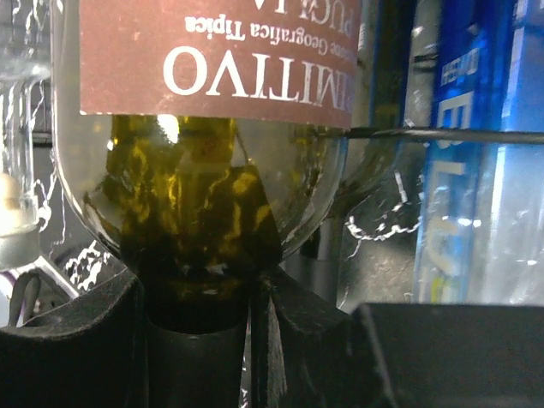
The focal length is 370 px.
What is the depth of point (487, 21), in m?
0.123
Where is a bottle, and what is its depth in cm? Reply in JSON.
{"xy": [202, 86], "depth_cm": 6.2}
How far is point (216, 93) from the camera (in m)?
0.063
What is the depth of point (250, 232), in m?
0.077
